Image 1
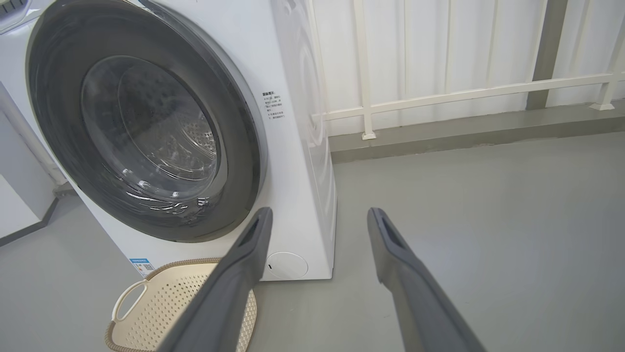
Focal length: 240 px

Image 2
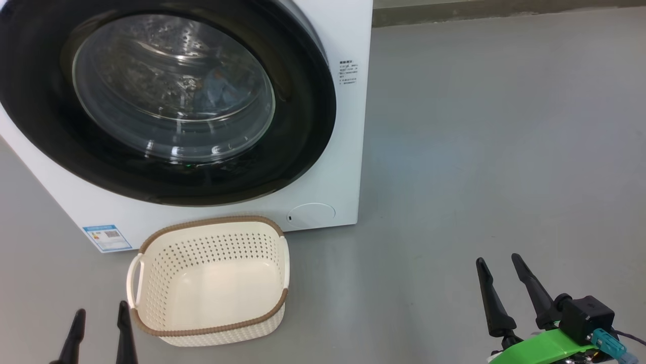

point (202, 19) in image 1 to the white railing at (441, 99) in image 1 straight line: 112.1 cm
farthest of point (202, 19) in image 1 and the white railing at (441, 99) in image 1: The white railing at (441, 99) in image 1
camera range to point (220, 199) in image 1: 47.1 cm
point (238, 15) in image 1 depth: 35.0 cm
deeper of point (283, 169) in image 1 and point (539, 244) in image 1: Point (539, 244) in image 1
